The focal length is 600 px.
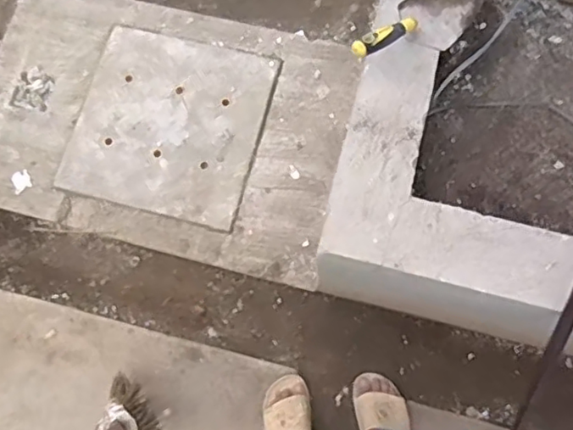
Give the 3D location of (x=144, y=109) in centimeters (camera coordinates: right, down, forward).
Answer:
(-37.9, -28.2, 158.2)

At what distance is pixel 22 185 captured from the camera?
1.559 m

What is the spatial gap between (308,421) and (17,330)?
2.427ft

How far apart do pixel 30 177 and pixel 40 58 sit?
0.341 m

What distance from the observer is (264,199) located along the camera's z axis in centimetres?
152.7

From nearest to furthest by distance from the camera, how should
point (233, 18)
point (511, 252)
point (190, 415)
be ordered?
point (511, 252), point (190, 415), point (233, 18)

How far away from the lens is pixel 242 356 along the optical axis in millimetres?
1469

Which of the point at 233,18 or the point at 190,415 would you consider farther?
the point at 233,18

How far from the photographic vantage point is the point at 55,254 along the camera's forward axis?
154.4cm

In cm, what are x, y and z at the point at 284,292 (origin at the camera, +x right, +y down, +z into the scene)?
(-0.5, 18.8, 149.5)

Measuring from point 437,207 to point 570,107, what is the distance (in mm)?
352

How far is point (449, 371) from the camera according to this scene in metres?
1.453

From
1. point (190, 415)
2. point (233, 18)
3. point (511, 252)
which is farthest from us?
point (233, 18)

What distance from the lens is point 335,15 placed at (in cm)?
165.6

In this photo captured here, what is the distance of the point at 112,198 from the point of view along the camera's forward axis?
1.548 m

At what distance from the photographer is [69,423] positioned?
1465mm

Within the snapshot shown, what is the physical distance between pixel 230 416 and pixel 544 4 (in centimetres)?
112.3

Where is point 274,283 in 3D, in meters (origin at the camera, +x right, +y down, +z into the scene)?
(-0.030, 0.168, 1.496)

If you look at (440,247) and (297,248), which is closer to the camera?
(440,247)

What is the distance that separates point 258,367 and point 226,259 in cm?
26.8

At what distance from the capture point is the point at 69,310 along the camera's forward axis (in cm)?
150.8

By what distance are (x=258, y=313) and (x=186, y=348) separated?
0.626 ft

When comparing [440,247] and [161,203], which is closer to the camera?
[440,247]
